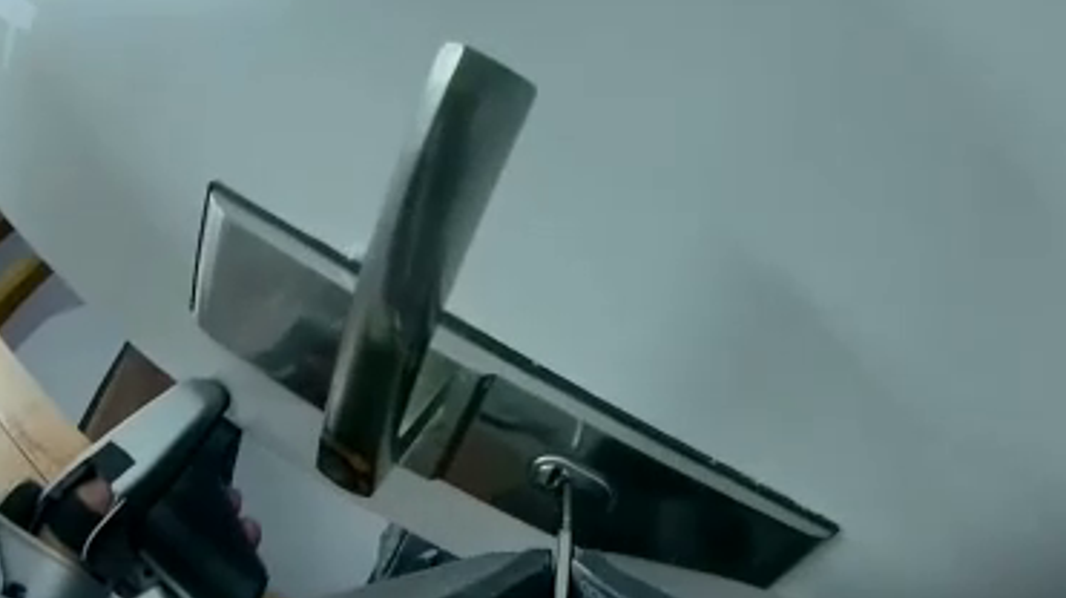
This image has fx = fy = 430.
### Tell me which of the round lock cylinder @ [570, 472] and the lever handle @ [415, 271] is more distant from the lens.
the round lock cylinder

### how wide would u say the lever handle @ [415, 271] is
2.2 cm

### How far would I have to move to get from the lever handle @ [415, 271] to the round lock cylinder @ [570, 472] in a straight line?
11.6 cm

